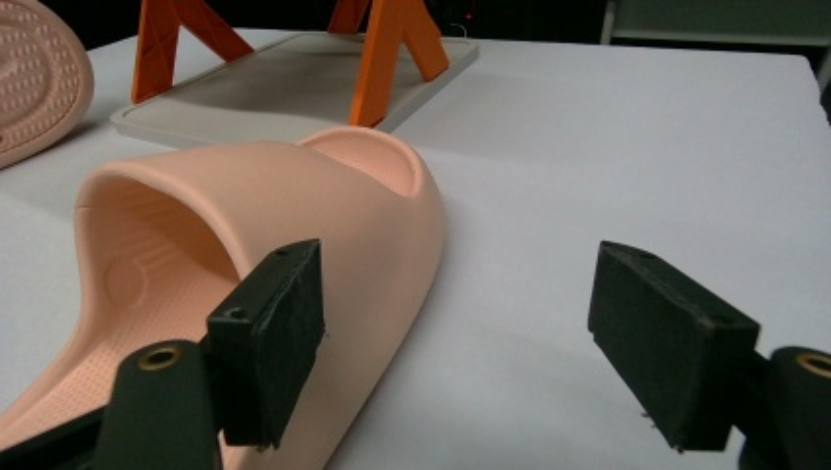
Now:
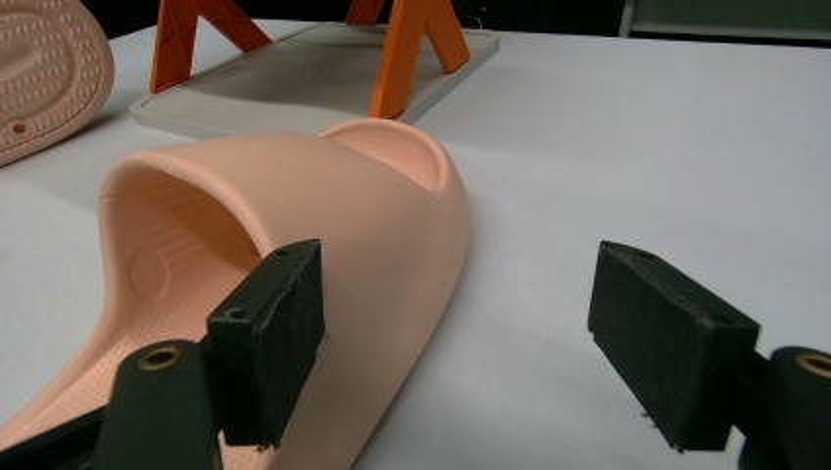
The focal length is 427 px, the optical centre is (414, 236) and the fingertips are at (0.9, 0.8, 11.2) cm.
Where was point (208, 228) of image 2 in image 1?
[184, 236]
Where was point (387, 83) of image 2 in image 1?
[365, 91]
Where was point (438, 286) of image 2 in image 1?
[411, 288]
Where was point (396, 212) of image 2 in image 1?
[368, 217]
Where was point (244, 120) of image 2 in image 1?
[225, 129]
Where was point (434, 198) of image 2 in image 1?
[408, 203]
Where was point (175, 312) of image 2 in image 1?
[153, 319]
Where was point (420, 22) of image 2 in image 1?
[398, 31]
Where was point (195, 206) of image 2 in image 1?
[170, 215]
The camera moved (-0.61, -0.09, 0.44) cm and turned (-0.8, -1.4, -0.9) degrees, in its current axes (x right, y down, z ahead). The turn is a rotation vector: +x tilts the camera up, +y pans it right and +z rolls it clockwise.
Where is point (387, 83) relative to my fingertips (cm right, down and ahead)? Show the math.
In image 1: (365, 91)
Lens distortion: small
Without the rotation = (365, 91) rotated by (0.8, 1.4, 0.9) degrees = (378, 84)
Parallax in x = 378 − 387 = -9 px, too small to triangulate
Depth by eye ≈ 26.5 cm
Right of the camera = (x − centre x) × depth ÷ focal length = (387 − 414) × 26.5 ÷ 427 = -1.7 cm
Down from the camera = (y − centre y) × depth ÷ focal length = (83 − 236) × 26.5 ÷ 427 = -9.5 cm
Offset = (right, down, depth) − fingertips = (-1.7, -9.5, 26.5) − (0.9, 0.8, 11.2) = (-2.6, -10.3, 15.3) cm
Would closing now pinch that exact spot? no
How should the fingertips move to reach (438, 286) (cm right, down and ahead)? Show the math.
In image 1: (411, 288)
Lens distortion: small
Without the rotation = (411, 288) rotated by (0.8, 1.4, 0.9) degrees = (421, 282)
Parallax in x = 421 − 438 = -17 px
Pixels from centre = 421 − 414 = 7 px
Depth = (focal length × move right − pixels from centre × move ahead) ÷ parallax = (427 × (-0.61) − 7 × 0.44) ÷ (-17) = (-260.47 − 3.08) ÷ (-17) = -263.55 ÷ (-17) = 15.5 cm
Right of the camera = (x − centre x) × depth ÷ focal length = (438 − 414) × 15.5 ÷ 427 = 0.9 cm
Down from the camera = (y − centre y) × depth ÷ focal length = (286 − 236) × 15.5 ÷ 427 = 1.8 cm
Offset = (right, down, depth) − fingertips = (0.9, 1.8, 15.5) − (0.9, 0.8, 11.2) = (0.0, 1.0, 4.3) cm
Would closing now pinch that exact spot? no
